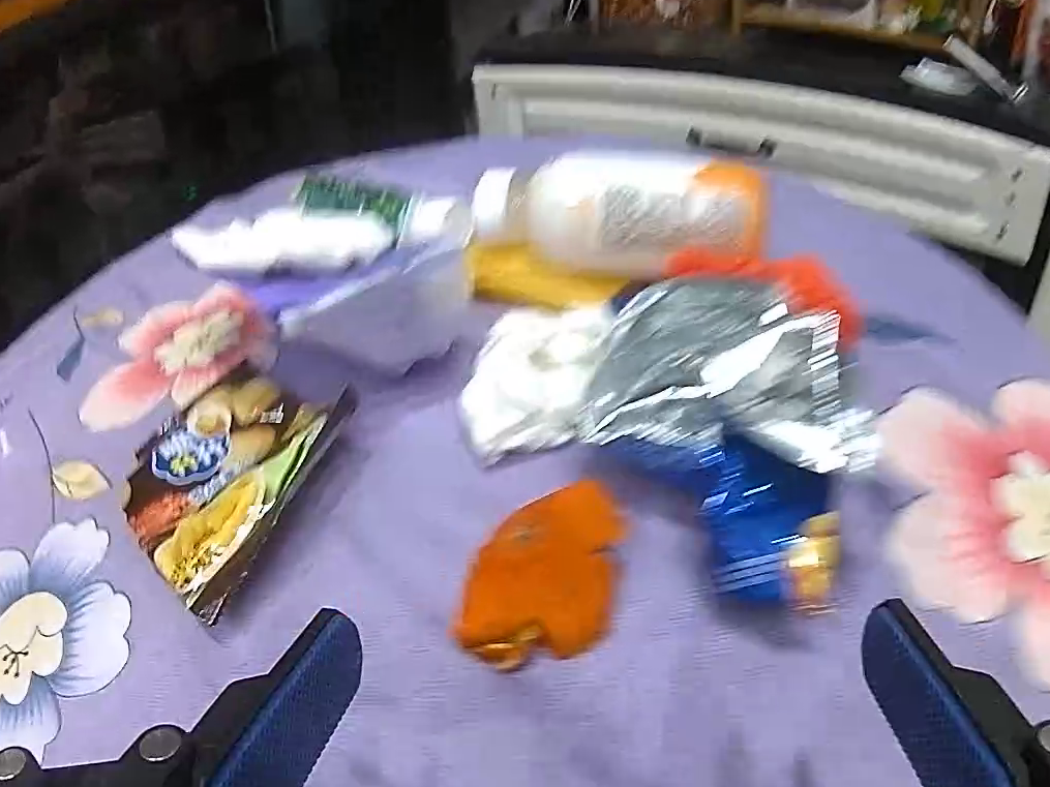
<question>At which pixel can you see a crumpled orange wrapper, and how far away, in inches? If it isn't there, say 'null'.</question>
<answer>[540, 580], 7.1 inches</answer>
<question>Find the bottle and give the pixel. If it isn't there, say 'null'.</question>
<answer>[623, 213]</answer>
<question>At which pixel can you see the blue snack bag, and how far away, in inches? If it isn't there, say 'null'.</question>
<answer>[757, 523], 7.1 inches</answer>
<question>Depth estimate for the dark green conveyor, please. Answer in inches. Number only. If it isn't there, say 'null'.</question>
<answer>null</answer>
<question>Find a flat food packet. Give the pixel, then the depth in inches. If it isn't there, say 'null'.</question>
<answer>[240, 482], 8.3 inches</answer>
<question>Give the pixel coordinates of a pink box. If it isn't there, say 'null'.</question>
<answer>null</answer>
